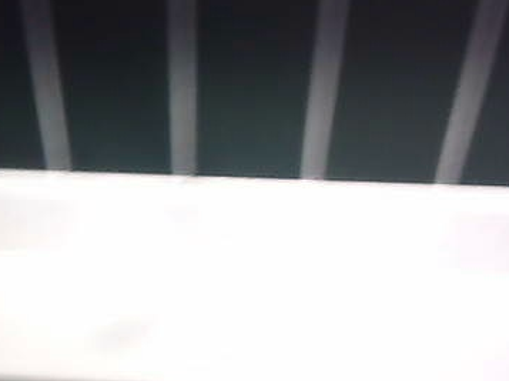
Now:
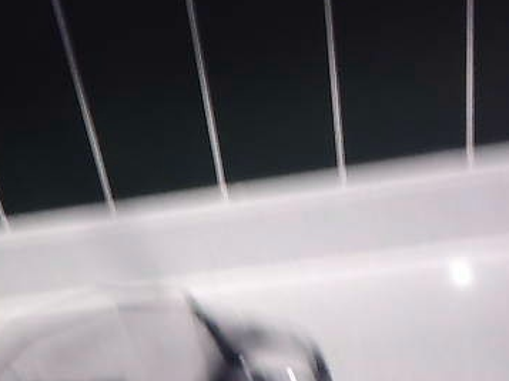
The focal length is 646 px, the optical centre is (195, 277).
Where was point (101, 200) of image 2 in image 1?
[172, 173]
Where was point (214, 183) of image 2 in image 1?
[297, 175]
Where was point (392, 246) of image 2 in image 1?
[472, 275]
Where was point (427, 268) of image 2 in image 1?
[504, 307]
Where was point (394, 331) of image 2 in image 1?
out of view
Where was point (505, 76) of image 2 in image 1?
out of view
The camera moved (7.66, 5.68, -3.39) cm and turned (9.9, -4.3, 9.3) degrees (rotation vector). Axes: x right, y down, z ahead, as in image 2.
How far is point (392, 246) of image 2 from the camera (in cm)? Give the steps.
Match in image 1: (472, 275)
Lens distortion: small
With the camera's turn undone = (472, 275) rotated by (-9.9, 4.3, -9.3) degrees = (539, 338)
Disparity in x = 539 - 392 = 147 px
Pixels from centre = 539 - 195 = 344 px
Depth = (focal length * move right - pixels from centre * move ahead) / disparity = (646 * 7.66 - 344 * (-3.39)) / 147 = (4948.36 - (-1166.16)) / 147 = 6114.52 / 147 = 41.6 cm
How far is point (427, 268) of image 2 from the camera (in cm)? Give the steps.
Match in image 1: (504, 307)
Lens distortion: small
With the camera's turn undone = (504, 307) rotated by (-9.9, 4.3, -9.3) degrees = (582, 366)
Disparity in x = 582 - 427 = 155 px
Pixels from centre = 582 - 195 = 387 px
Depth = (focal length * move right - pixels from centre * move ahead) / disparity = (646 * 7.66 - 387 * (-3.39)) / 155 = (4948.36 - (-1311.93)) / 155 = 6260.29 / 155 = 40.4 cm
